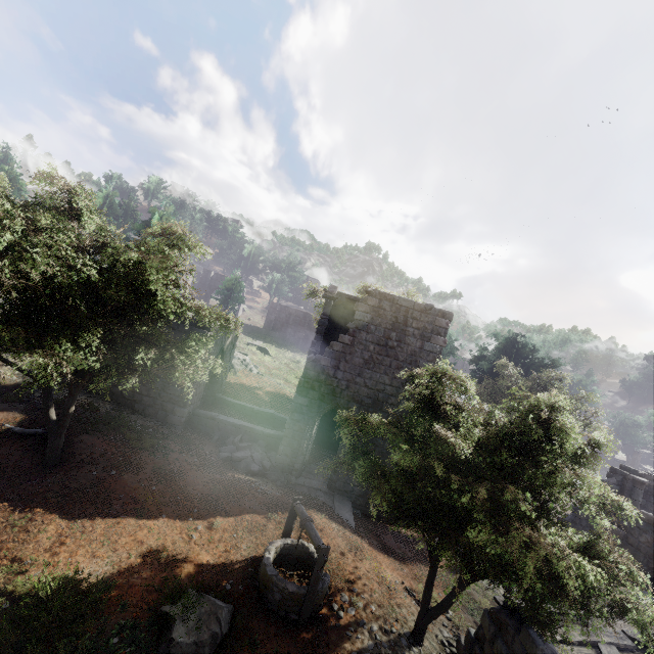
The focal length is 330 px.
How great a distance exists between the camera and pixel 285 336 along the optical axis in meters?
50.4

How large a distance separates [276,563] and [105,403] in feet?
34.2

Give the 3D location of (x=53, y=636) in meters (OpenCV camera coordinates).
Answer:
(-5.33, 6.03, 6.38)

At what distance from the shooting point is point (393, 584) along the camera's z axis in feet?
35.1

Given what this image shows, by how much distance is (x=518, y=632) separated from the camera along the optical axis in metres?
7.43

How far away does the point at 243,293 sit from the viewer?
177 ft

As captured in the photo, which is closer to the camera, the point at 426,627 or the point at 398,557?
the point at 426,627

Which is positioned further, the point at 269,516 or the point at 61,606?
the point at 269,516

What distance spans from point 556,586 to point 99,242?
45.6 ft

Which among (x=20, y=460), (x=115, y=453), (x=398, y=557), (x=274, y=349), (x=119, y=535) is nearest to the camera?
(x=119, y=535)

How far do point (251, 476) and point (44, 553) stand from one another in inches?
300

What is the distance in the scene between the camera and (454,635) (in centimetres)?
1015

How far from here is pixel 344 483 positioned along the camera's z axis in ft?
50.5

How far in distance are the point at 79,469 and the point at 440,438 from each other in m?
10.9

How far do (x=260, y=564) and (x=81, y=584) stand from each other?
4.34m

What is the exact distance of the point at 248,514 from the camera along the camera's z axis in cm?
1128

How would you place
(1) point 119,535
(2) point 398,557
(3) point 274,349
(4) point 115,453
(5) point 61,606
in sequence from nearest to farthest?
(5) point 61,606 → (1) point 119,535 → (4) point 115,453 → (2) point 398,557 → (3) point 274,349

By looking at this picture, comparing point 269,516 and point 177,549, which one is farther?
point 269,516

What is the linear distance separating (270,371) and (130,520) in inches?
960

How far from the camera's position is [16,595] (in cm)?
670

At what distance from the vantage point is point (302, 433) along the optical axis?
15359 millimetres

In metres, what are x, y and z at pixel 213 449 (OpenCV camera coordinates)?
(-5.24, 5.62, 15.05)

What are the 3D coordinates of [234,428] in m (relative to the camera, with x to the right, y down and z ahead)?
(-4.65, 5.12, 16.45)
